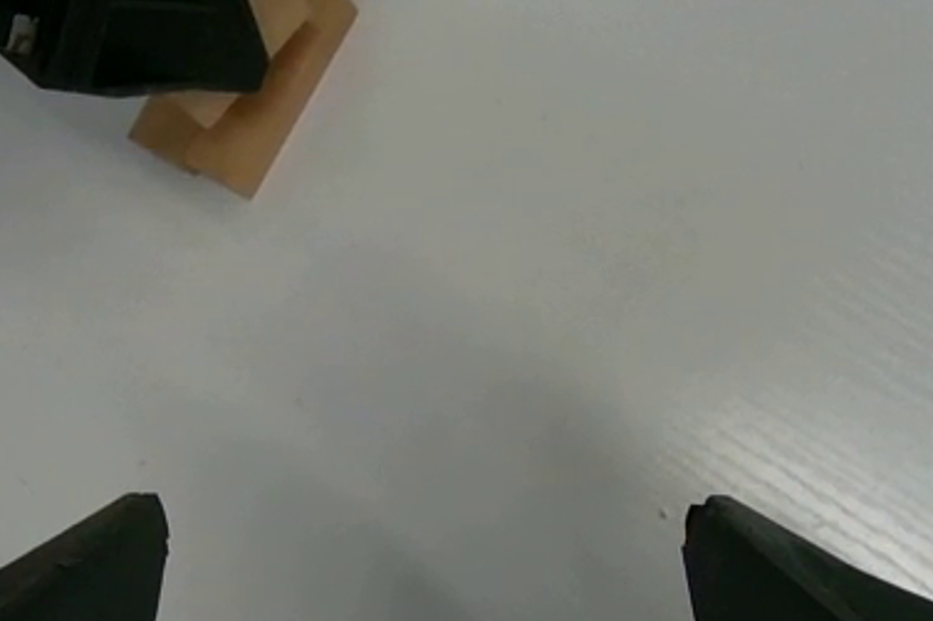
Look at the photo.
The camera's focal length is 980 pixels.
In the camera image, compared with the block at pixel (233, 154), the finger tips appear lower.
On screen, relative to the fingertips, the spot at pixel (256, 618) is lower.
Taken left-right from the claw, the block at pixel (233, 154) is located 64 mm to the left.
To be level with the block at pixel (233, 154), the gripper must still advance 186 mm.
